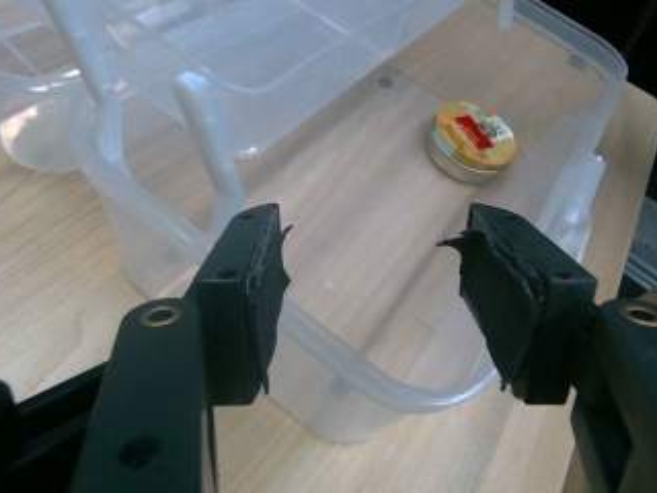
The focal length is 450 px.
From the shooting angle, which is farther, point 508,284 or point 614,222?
point 614,222

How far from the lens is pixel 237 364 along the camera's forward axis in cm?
8.1

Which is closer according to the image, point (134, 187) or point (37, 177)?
point (134, 187)

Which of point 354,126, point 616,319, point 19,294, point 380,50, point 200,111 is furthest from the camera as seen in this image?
point 354,126

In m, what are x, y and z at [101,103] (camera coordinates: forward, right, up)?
(0.162, -0.082, 0.052)

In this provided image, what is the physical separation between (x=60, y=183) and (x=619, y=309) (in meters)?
0.294

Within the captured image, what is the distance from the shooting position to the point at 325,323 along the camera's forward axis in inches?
10.18

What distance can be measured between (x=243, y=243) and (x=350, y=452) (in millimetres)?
170

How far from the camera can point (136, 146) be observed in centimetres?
30.0

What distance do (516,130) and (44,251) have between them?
38.2 cm

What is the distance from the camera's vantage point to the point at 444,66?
0.439 meters

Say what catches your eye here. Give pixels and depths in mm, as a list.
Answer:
- tin (469, 140): 340 mm

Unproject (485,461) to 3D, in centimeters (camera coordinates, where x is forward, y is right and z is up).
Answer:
(23.7, 8.5, -11.6)

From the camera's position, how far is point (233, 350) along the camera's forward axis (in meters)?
0.080

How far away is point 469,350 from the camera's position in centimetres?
27.0

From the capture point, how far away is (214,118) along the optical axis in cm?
13.3

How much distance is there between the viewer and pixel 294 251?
28.1 centimetres

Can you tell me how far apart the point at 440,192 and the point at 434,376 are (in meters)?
0.146
